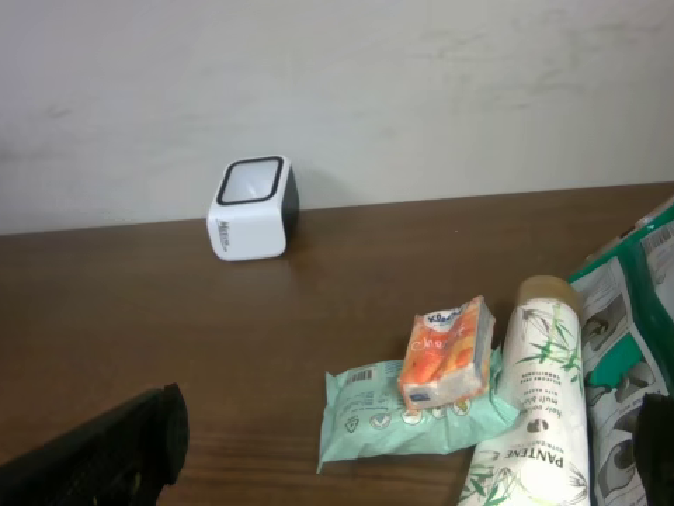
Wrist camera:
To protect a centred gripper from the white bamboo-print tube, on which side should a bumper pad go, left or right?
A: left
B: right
B
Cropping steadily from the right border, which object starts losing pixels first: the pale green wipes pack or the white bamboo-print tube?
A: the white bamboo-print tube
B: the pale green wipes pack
A
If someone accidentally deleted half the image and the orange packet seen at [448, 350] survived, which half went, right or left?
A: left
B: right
A
